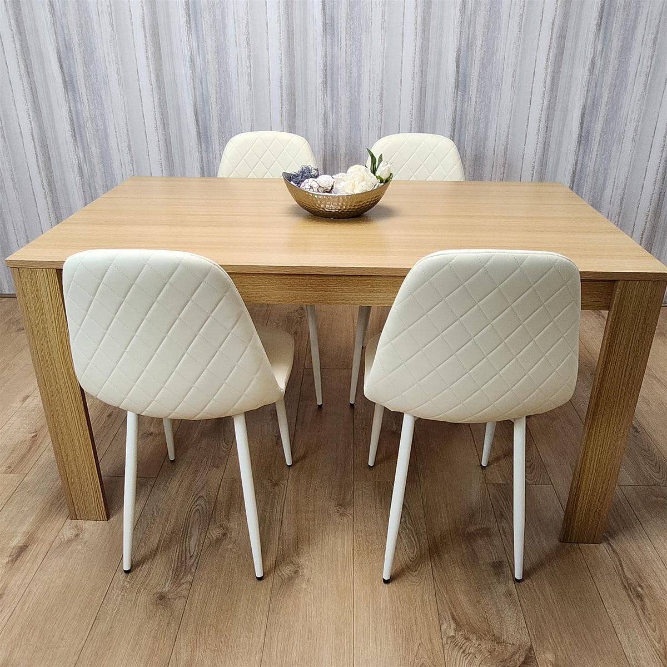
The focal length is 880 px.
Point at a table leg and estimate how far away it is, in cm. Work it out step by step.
Position in the image: (61, 392)
Edge pixels: (31, 268), (91, 518)
Span in pixels = √((91 − 31)² + (518 − 268)²) = 257 px
Physical span ≈ 63.8 cm
Depth = focal length × physical span / span in pixels = 880 × 63.8 / 257 = 218.5 cm
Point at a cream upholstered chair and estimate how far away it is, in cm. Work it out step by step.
Position in the image: (476, 354)
Edge pixels: (382, 578), (531, 253)
Span in pixels = √((531 − 382)² + (578 − 253)²) = 358 px
Physical span ≈ 76.4 cm
Depth = focal length × physical span / span in pixels = 880 × 76.4 / 358 = 187.8 cm
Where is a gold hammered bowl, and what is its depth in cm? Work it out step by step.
Position in the image: (334, 200)
Edge pixels: (292, 198), (379, 200)
Span in pixels = √((379 − 292)² + (200 − 198)²) = 87 px
Physical span ≈ 22.9 cm
Depth = focal length × physical span / span in pixels = 880 × 22.9 / 87 = 231.6 cm
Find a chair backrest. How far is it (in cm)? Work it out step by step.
Position in the image: (163, 334)
Edge pixels: (63, 276), (277, 398)
Span in pixels = √((277 − 63)² + (398 − 276)²) = 246 px
Physical span ≈ 52.8 cm
Depth = focal length × physical span / span in pixels = 880 × 52.8 / 246 = 188.9 cm
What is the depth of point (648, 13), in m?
3.125
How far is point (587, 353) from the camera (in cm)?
321.3
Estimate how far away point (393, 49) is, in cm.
324.7
